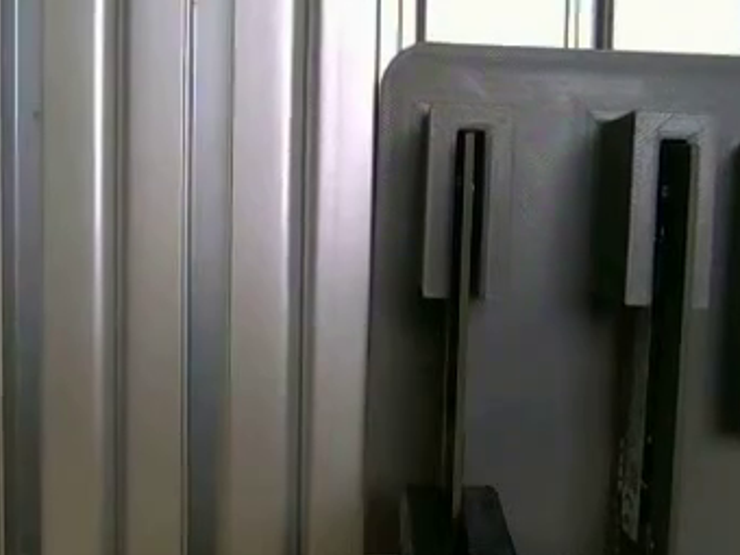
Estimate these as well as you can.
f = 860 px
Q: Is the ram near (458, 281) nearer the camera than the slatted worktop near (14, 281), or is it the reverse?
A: the ram
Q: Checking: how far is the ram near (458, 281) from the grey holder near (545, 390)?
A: approximately 38 mm
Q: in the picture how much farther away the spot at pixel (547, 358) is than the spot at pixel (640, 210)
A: approximately 25 mm
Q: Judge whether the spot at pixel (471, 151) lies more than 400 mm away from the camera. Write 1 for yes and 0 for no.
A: 0
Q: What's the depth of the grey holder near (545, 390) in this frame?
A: approximately 177 mm
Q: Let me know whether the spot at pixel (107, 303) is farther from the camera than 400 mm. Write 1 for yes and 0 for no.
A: 0
